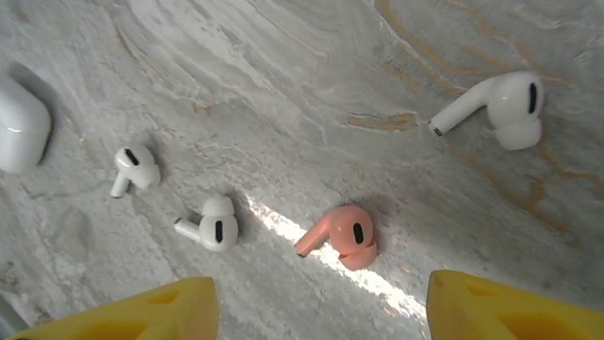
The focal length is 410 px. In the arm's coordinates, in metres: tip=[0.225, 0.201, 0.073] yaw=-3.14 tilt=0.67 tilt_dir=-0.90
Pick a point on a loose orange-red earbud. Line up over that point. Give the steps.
Loose orange-red earbud: pixel (342, 235)
Spot straight below the gripper: (390, 247)
Offset right in the image ≈ -0.012 m
Offset up in the image ≈ 0.006 m
Image right, in the arm's axes = (cos(yaw), sin(yaw)) = (cos(-3.14), sin(-3.14)) = (-1.000, -0.002)
Image up, in the arm's axes = (-sin(yaw), cos(yaw)) = (0.002, -1.000)
Move = offset right × image right + offset up × image up = -0.012 × (-1.000, -0.002) + 0.006 × (0.002, -1.000) = (0.012, -0.006) m
Target = tip + move = (0.225, 0.201) + (0.012, -0.006) = (0.237, 0.195) m
Distance to move = √(0.012² + (-0.006)²) = 0.013 m
Lined up before the move (within 0.02 m)? 0.013 < 0.02, so yes
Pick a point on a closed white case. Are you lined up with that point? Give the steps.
Closed white case: pixel (9, 123)
Spot straight below the gripper: (390, 247)
Offset right in the image ≈ -0.196 m
Offset up in the image ≈ 0.050 m
Image right, in the arm's axes = (cos(yaw), sin(yaw)) = (cos(-3.14), sin(-3.14)) = (-1.000, -0.002)
Image up, in the arm's axes = (-sin(yaw), cos(yaw)) = (0.002, -1.000)
Move = offset right × image right + offset up × image up = -0.196 × (-1.000, -0.002) + 0.050 × (0.002, -1.000) = (0.196, -0.050) m
Target = tip + move = (0.225, 0.201) + (0.196, -0.050) = (0.421, 0.151) m
Distance to move = √(0.196² + (-0.050)²) = 0.202 m
Lined up (within 0.02 m)? 0.202 ≥ 0.02, so no
